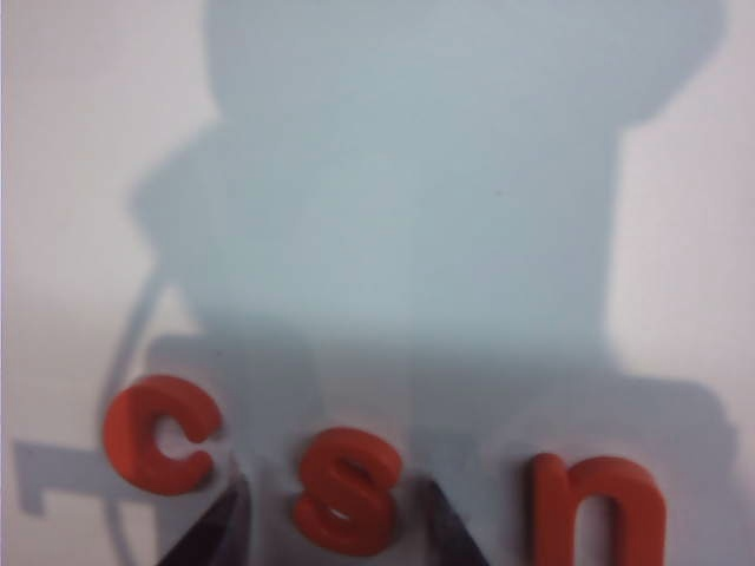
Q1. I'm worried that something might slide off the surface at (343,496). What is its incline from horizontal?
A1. roughly 4°

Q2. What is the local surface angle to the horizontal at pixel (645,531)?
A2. roughly 1°

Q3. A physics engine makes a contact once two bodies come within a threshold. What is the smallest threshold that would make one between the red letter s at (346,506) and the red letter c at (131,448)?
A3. roughly 0.7 inches

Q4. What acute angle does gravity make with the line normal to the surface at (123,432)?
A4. roughly 10°

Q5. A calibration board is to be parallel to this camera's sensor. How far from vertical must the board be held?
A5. roughly 74°

